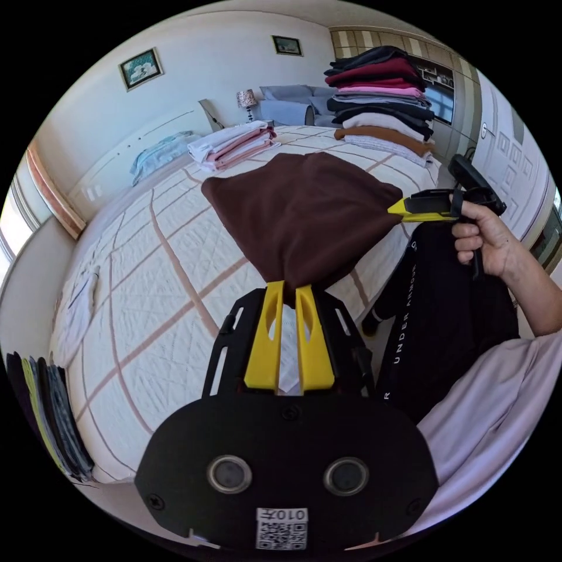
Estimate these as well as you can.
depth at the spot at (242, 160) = 51.6 centimeters
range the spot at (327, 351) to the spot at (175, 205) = 57.5 centimeters
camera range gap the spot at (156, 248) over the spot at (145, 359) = 12.7 centimeters
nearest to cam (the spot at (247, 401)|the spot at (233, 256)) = the spot at (247, 401)
